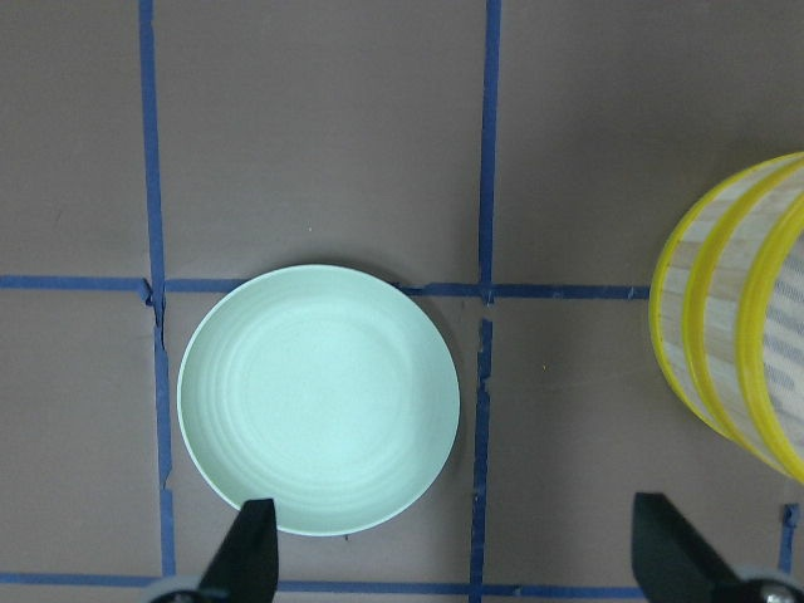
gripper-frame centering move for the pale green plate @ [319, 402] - Left: 0.080 m and down: 0.049 m
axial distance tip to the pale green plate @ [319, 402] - 0.277 m
